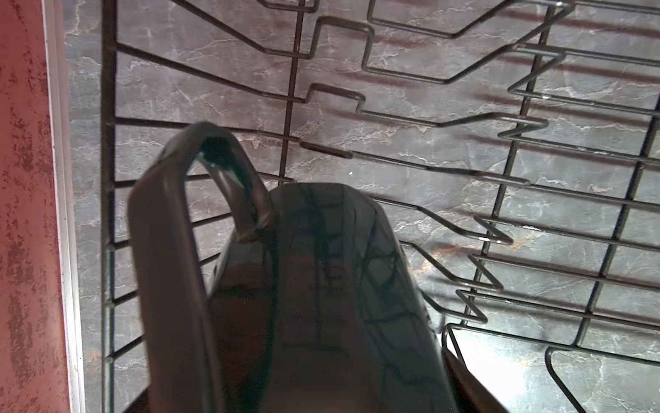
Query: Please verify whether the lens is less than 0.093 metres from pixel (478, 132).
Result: nope
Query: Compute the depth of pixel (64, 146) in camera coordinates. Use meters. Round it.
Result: 0.22 metres
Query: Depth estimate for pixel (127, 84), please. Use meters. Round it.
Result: 0.21 metres
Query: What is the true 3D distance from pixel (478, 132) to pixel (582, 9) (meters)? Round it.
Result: 0.09 metres
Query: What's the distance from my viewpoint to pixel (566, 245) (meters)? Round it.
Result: 0.22 metres
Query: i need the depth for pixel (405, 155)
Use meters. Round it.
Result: 0.21 metres
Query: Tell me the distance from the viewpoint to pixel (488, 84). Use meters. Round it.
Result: 0.20 metres
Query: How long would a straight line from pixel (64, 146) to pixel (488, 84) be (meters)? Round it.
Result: 0.33 metres
